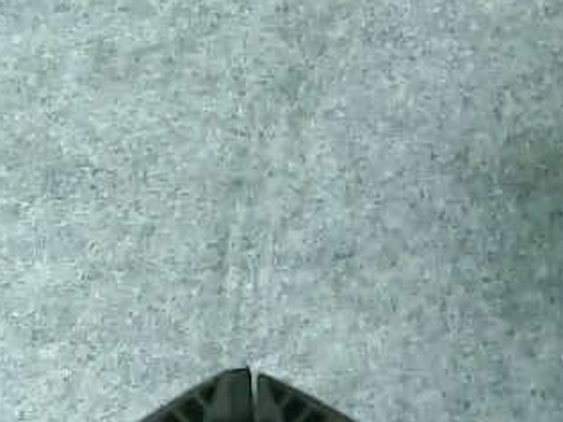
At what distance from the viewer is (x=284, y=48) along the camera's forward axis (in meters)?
0.293

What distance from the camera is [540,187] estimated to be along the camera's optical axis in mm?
276

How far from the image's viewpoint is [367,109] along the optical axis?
0.941 ft

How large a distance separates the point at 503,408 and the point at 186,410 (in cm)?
17.5

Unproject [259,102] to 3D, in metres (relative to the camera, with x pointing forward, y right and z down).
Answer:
(0.291, -0.008, -0.039)

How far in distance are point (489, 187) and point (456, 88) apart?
0.122 feet

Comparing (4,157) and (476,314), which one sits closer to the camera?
(476,314)

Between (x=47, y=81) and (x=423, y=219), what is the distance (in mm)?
147

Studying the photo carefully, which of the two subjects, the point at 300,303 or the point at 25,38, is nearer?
the point at 300,303

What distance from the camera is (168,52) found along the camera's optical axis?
298mm

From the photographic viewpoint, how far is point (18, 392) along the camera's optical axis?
28.7cm

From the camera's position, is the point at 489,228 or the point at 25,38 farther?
the point at 25,38

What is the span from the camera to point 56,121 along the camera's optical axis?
0.300 meters

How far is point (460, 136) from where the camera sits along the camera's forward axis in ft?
0.925

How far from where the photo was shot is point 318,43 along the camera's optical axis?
0.959ft

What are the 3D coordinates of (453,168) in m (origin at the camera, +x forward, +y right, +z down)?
(0.280, 0.060, -0.015)

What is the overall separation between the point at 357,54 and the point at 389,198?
53 millimetres

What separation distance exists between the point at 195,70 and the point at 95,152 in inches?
1.85

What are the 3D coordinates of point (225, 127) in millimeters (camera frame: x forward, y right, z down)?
(292, -20, -30)

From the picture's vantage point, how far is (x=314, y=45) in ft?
0.958

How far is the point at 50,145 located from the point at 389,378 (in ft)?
0.488
